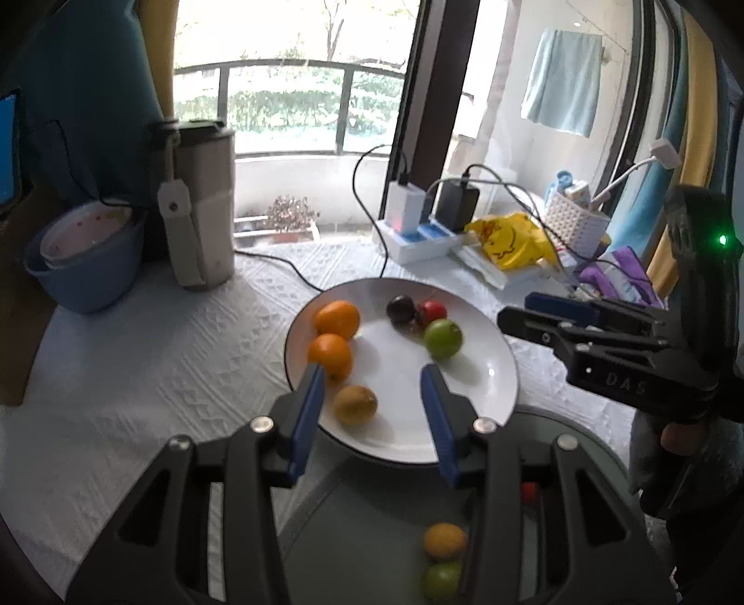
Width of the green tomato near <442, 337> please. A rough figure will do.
Approx. 0.03 m
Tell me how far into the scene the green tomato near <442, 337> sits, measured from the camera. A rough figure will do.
Approx. 0.22 m
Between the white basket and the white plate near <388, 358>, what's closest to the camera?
The white plate
